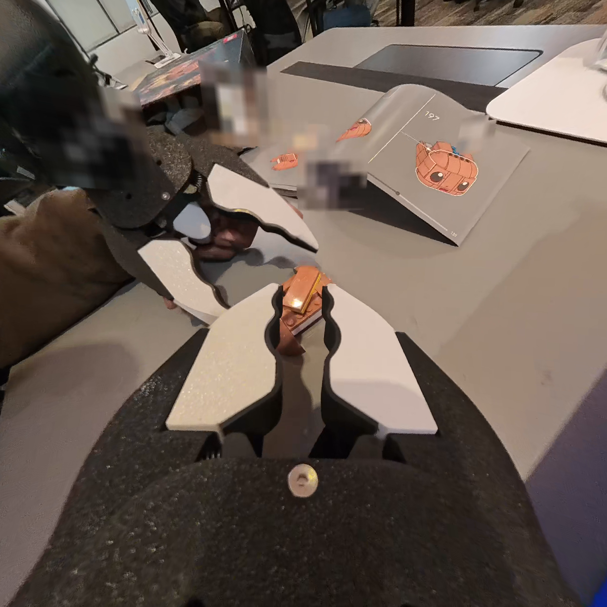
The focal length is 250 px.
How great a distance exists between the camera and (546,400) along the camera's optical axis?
131 mm

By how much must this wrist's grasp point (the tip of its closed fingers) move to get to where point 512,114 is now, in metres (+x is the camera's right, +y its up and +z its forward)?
(0.204, 0.175, 0.103)

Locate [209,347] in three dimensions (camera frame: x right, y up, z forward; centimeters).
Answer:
(-3.2, -1.5, 8.6)

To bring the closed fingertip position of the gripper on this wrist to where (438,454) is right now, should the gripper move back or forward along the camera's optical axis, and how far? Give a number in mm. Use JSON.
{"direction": "back", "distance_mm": 86}

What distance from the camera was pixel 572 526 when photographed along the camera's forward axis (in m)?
0.106

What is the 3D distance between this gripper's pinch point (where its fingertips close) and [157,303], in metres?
0.187

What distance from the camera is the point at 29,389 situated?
24.5 centimetres

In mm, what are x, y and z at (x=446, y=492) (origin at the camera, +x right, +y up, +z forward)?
(28, -36, 49)

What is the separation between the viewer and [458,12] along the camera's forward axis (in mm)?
2580

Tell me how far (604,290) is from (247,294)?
0.241 metres

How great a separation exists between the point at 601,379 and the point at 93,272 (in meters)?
0.394

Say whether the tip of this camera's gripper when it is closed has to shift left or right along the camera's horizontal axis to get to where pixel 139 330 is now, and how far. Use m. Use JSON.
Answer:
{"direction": "left", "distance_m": 0.157}

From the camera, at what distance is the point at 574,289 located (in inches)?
6.08

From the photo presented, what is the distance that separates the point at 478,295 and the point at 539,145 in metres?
0.170

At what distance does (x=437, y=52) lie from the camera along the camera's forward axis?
376 millimetres

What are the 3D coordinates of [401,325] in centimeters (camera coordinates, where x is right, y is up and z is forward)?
(6.7, -1.5, 17.4)

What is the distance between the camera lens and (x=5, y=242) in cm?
23.3

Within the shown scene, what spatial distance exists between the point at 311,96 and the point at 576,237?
0.430m

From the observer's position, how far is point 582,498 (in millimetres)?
110

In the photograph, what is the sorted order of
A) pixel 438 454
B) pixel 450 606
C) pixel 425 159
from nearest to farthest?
pixel 450 606 → pixel 438 454 → pixel 425 159

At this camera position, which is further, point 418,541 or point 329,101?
point 329,101

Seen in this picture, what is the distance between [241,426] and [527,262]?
20.6 cm

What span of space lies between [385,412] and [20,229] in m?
0.346

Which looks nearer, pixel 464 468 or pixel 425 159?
pixel 464 468

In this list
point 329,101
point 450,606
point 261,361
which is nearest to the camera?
point 450,606

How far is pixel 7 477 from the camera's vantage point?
0.199m

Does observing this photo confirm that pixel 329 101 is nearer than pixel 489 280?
No
